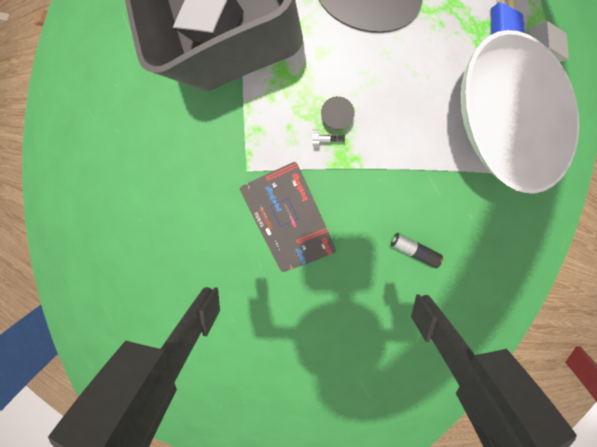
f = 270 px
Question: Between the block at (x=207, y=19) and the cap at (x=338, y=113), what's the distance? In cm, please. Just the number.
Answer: 12.2

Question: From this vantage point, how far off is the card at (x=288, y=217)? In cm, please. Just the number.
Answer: 23.1

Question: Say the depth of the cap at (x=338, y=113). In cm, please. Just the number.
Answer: 19.0

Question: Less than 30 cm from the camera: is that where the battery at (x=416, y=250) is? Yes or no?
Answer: yes

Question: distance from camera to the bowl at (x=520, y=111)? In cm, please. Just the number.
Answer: 17.9

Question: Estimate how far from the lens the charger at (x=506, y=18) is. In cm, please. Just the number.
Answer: 14.1

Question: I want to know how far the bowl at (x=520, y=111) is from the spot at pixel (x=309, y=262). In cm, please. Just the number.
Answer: 24.6

